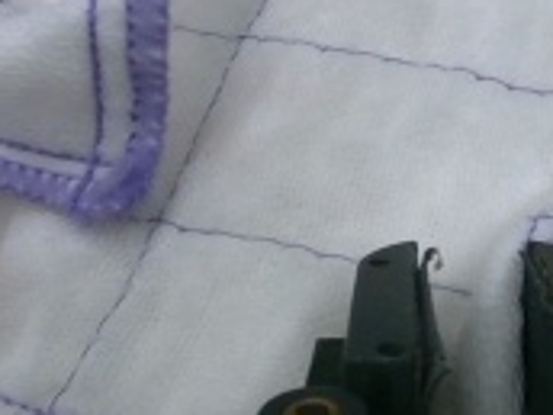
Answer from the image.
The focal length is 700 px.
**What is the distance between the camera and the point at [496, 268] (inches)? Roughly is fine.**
The point at [496, 268] sits about 4 inches away.

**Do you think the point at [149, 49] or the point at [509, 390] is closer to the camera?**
The closer one is the point at [509, 390].

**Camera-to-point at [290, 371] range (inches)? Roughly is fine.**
4 inches from the camera.

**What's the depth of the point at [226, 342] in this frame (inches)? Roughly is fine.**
Somewhere near 4 inches.

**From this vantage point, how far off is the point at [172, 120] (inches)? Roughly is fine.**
Maybe 5 inches.

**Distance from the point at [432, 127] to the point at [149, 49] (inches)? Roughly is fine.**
Somewhere around 2 inches.

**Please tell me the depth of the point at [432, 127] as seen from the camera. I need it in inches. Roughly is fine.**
That's 5 inches.

